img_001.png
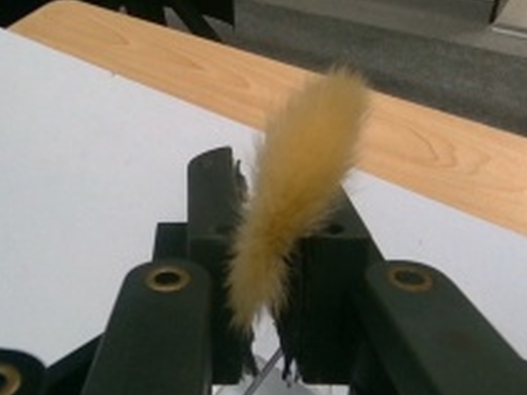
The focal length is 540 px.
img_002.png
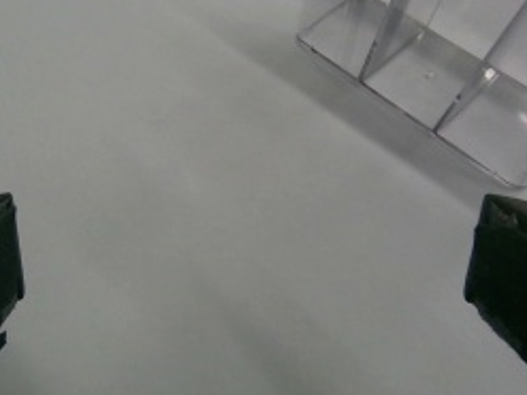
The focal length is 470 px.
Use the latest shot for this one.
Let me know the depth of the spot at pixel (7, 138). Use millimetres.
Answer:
196 mm.
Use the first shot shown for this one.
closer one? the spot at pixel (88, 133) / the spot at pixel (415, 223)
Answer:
The spot at pixel (415, 223).
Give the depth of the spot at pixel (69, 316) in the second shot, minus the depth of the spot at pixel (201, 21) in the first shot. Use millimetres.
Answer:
-1302 mm.
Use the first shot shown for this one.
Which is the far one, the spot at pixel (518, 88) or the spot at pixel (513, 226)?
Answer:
The spot at pixel (518, 88).
